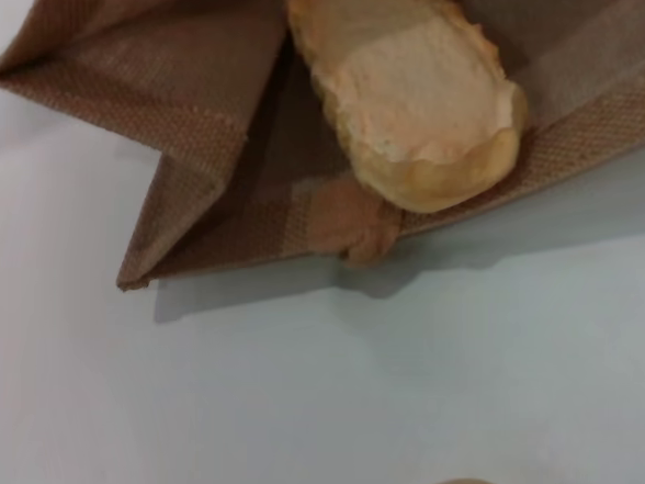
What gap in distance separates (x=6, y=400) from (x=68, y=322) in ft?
0.14

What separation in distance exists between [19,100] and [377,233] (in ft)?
0.87

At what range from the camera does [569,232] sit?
241mm

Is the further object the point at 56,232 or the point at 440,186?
the point at 56,232

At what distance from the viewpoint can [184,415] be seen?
0.26 metres

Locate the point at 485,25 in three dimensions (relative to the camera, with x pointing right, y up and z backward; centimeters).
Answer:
(6.9, 9.2, -28.4)

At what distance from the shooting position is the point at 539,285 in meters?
0.24

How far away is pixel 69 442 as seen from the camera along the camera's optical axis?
27.1 centimetres

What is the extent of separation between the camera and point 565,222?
243 millimetres

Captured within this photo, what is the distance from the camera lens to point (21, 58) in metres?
0.23

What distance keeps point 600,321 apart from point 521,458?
0.05m

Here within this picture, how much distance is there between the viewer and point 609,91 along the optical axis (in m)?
0.23

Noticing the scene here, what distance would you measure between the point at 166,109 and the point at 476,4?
0.468ft

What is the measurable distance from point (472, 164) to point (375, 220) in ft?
0.14

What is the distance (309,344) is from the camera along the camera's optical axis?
255mm

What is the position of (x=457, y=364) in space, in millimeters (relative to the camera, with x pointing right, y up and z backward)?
(47, -43, -232)

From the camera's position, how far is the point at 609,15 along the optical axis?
256 millimetres

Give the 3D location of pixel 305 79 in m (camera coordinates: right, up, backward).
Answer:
(-0.008, 0.072, -0.297)

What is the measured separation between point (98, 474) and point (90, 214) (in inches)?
5.07

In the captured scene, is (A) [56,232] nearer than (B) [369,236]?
No
